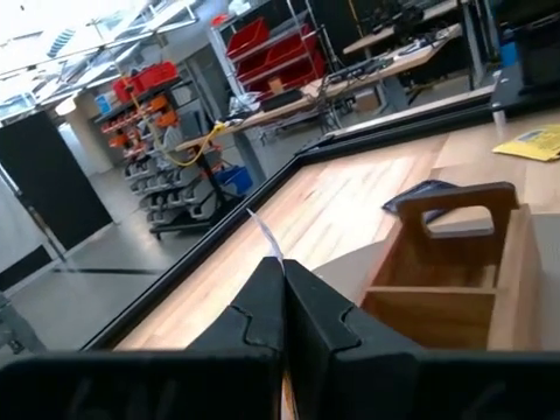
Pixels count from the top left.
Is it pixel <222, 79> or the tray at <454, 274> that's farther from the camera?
pixel <222, 79>
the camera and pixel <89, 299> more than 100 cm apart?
yes
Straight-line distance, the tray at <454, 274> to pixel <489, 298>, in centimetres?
8.3 cm
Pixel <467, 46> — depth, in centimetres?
378.7 cm
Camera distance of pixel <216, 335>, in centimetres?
6.3 cm
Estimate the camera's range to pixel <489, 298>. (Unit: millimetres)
181 mm
